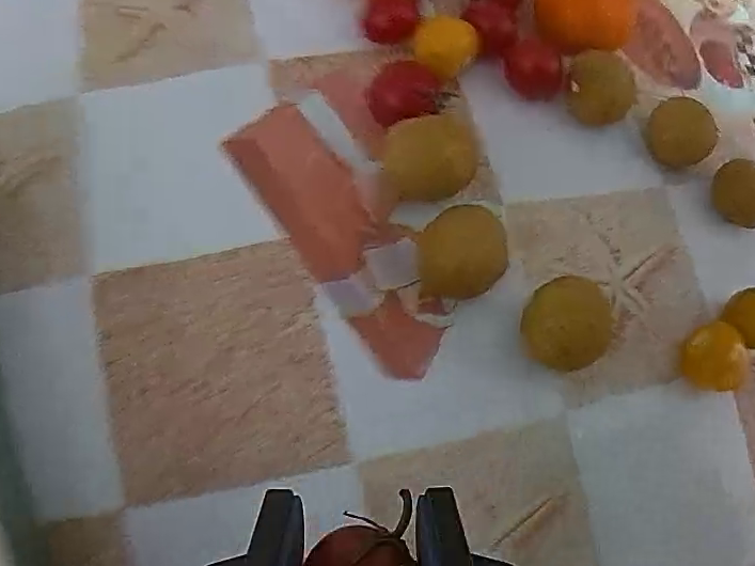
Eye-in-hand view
Query: Seen by the camera, which item is not farther right, the red tomato at x=534, y=74 or the small orange fruit at x=712, y=358?
A. the red tomato B. the small orange fruit
Result: A
Query: To tow the small orange fruit at x=712, y=358 over to the red tomato at x=534, y=74, which way should the robot drag it, right or left?
A. left B. right
Result: A
